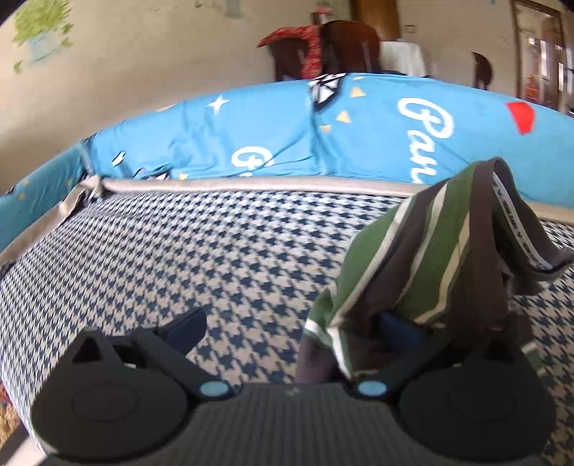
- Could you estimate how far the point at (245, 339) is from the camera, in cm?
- 22.9cm
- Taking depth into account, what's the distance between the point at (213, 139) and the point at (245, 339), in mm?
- 385mm
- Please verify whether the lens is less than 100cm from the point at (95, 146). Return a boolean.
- true
